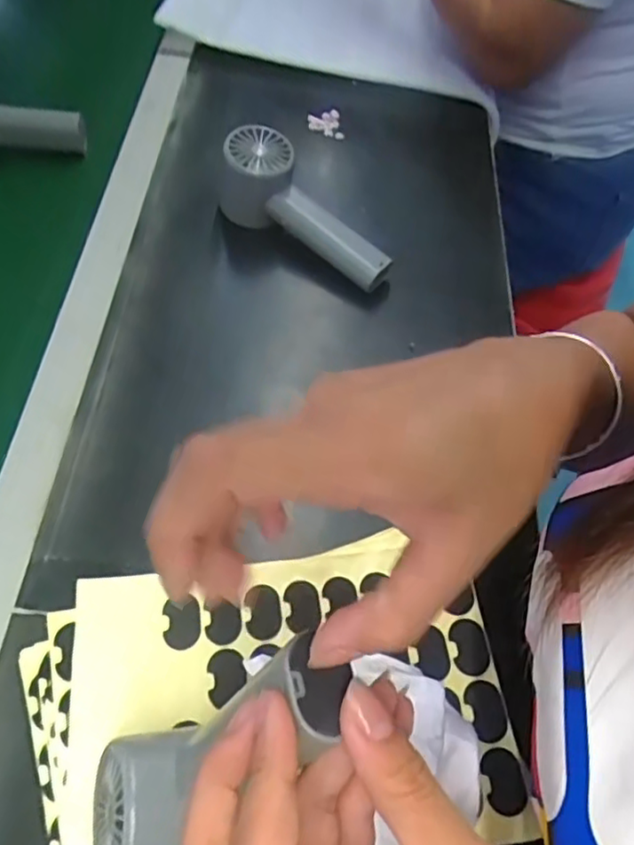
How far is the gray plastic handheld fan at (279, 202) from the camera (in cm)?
48.4
